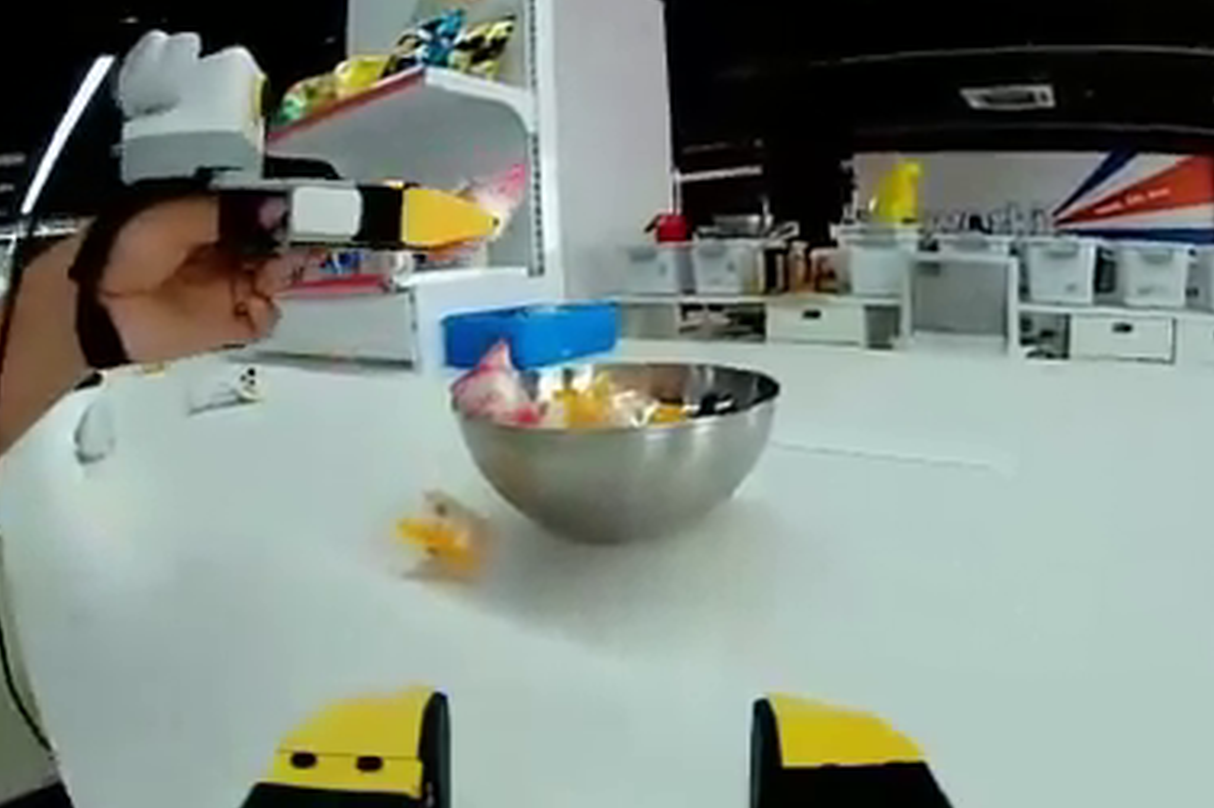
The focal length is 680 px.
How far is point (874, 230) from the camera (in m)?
2.305
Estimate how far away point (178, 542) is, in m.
0.399
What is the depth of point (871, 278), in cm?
234.3
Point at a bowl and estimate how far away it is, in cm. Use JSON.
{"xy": [594, 484], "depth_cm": 33.8}
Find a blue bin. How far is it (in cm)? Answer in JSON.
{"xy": [542, 336], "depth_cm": 109.8}
